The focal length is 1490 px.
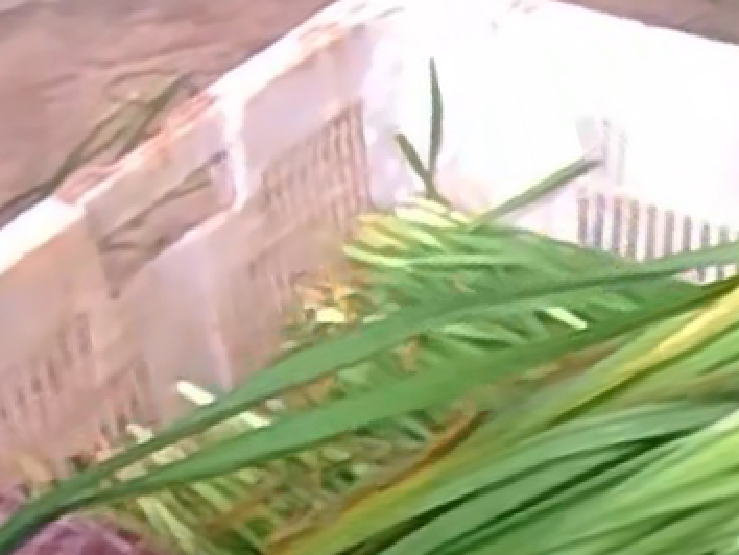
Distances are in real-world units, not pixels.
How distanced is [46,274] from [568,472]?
1.583 feet

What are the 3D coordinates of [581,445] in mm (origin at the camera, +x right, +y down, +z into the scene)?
(35, 28, 250)

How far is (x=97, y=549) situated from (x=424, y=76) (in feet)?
1.742

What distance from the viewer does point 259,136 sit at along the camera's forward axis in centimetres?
81.6

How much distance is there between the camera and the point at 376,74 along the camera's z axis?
2.900 ft

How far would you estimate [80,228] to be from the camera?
70.7cm

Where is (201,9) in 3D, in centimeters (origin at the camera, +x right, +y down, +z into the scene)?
(-18.6, -29.7, 164.1)

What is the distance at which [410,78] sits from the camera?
885 mm

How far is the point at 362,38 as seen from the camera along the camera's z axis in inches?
34.03

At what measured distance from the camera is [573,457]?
25.1 centimetres

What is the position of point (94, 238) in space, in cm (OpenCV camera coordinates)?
(-13.3, -1.9, 72.5)

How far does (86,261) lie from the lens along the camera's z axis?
0.726 m

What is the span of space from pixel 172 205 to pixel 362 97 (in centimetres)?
17.1

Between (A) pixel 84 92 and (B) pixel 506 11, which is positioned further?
(A) pixel 84 92

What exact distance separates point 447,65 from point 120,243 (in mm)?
237

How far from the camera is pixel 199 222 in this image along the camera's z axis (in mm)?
797

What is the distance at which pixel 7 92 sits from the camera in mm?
1502

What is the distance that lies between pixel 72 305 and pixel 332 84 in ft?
0.701

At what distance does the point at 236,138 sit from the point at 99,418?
162mm
